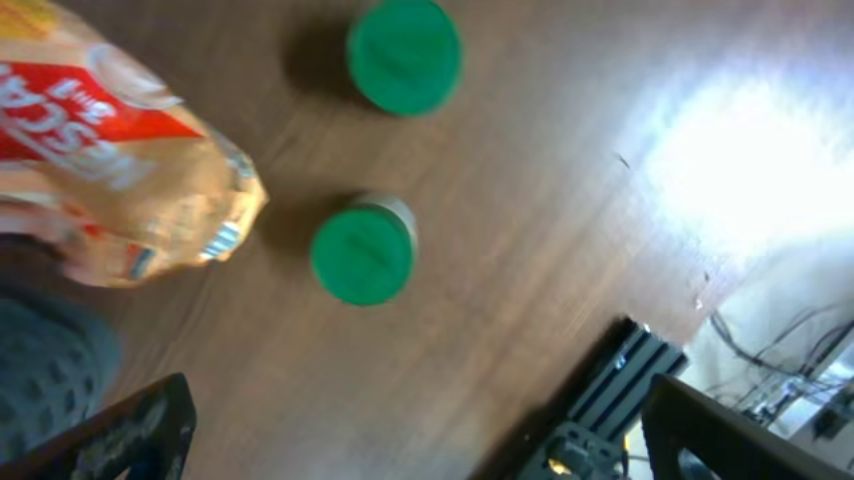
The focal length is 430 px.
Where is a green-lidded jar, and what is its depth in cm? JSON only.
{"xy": [366, 239], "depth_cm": 28.0}
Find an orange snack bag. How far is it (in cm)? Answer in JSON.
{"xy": [131, 187], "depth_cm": 22.3}
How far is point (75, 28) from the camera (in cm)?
26.7
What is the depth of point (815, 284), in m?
1.293
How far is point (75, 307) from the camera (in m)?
0.384
